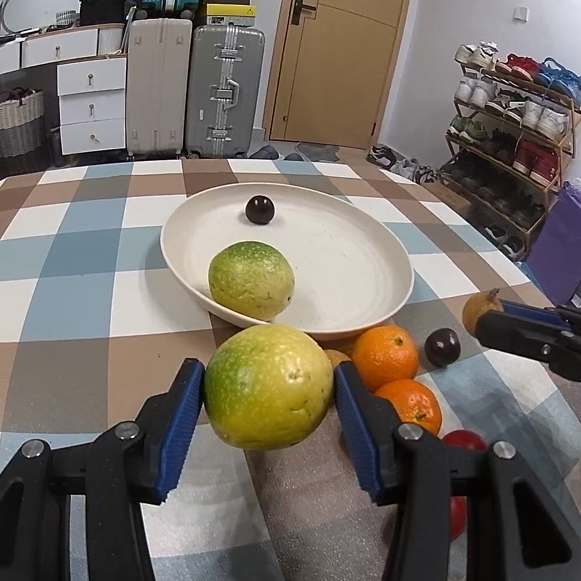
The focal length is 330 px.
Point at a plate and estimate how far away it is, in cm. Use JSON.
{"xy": [353, 271], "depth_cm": 30.8}
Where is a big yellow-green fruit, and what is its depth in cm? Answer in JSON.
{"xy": [270, 380], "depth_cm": 10.7}
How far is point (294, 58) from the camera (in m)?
1.985
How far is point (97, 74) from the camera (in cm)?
130.8
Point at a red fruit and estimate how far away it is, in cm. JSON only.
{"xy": [460, 438], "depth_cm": 15.5}
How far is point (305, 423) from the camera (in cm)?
10.7
